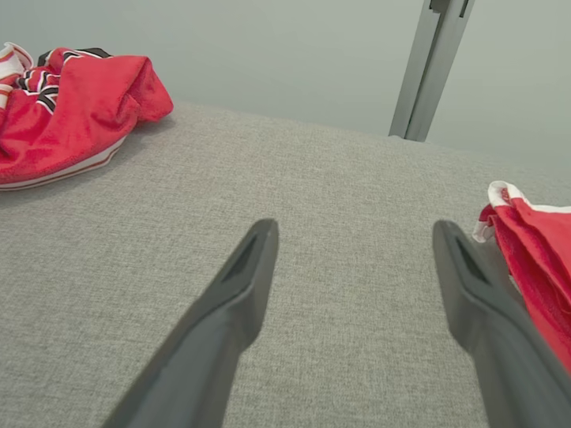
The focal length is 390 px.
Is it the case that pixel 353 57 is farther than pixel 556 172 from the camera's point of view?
Yes

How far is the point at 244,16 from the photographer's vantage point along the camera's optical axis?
24.75 inches

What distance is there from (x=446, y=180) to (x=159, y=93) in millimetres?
267

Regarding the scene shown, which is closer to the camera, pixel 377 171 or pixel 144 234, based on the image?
pixel 144 234

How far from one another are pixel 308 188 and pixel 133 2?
528mm

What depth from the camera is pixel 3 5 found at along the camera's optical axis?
661 millimetres

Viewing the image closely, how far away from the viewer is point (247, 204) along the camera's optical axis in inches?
10.82

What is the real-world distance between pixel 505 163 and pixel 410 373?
318 millimetres

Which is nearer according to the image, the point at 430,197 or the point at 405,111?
the point at 430,197

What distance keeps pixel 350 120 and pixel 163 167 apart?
1.560 ft

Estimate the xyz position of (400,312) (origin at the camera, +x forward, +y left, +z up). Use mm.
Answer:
(210, -65, -56)

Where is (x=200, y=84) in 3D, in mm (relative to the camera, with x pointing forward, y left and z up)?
(701, 147, 229)

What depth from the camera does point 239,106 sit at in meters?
0.715

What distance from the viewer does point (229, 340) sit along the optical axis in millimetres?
76

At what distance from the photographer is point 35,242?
0.772 feet

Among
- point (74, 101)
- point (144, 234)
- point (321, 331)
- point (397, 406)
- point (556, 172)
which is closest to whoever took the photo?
point (397, 406)

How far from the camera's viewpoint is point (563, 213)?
21.6 cm

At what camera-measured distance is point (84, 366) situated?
0.594ft

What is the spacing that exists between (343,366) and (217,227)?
0.118m

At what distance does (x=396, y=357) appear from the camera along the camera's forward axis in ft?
0.622

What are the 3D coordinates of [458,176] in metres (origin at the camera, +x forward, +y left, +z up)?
(0.348, -0.165, 0.036)

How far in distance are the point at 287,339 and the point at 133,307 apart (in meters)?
0.079

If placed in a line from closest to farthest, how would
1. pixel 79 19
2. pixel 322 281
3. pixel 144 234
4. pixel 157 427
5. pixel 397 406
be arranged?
pixel 157 427 < pixel 397 406 < pixel 322 281 < pixel 144 234 < pixel 79 19
